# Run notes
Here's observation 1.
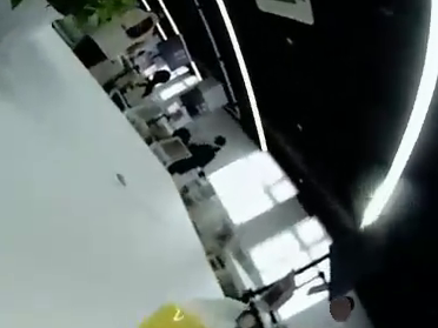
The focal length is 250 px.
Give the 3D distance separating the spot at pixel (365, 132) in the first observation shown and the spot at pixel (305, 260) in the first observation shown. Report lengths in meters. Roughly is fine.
approximately 2.9 m
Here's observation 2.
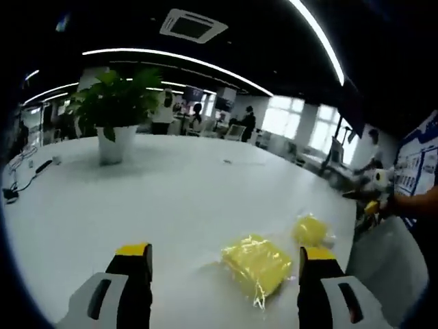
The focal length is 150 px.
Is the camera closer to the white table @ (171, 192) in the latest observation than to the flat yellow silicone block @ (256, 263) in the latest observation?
no
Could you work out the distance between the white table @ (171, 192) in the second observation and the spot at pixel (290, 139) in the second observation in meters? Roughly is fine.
approximately 5.1 m
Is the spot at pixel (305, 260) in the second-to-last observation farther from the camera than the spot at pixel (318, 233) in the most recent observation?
yes
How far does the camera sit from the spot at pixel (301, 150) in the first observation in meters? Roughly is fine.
approximately 4.5 m
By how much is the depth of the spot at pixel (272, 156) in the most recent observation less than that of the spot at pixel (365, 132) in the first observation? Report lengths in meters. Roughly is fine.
1.5 m
